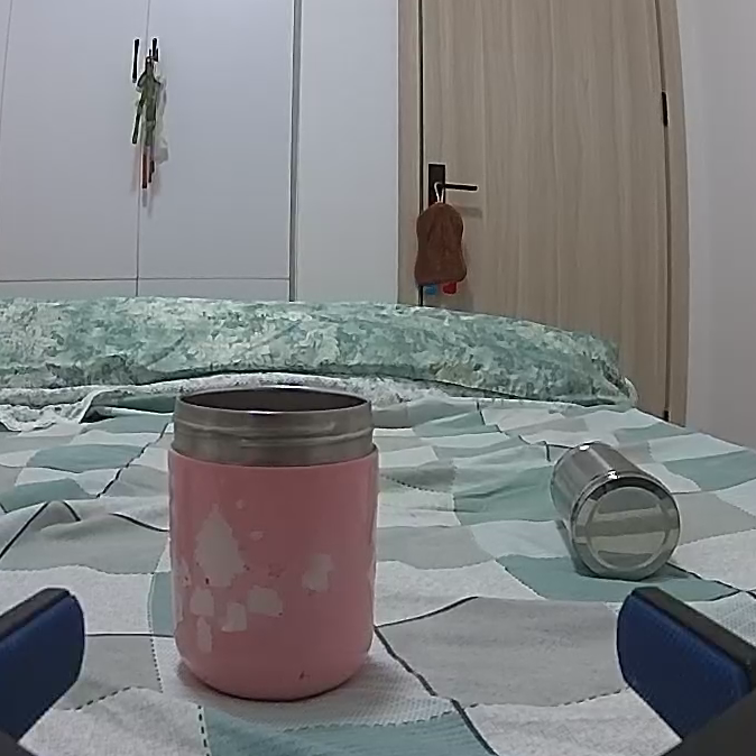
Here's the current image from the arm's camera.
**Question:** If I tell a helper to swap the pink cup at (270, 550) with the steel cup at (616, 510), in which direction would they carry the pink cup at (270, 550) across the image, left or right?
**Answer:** right

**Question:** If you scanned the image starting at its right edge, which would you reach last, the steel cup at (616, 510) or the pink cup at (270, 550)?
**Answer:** the pink cup

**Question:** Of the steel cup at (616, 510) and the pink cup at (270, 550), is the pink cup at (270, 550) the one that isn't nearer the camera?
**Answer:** no

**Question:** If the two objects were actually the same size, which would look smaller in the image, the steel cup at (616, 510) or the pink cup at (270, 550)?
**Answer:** the steel cup

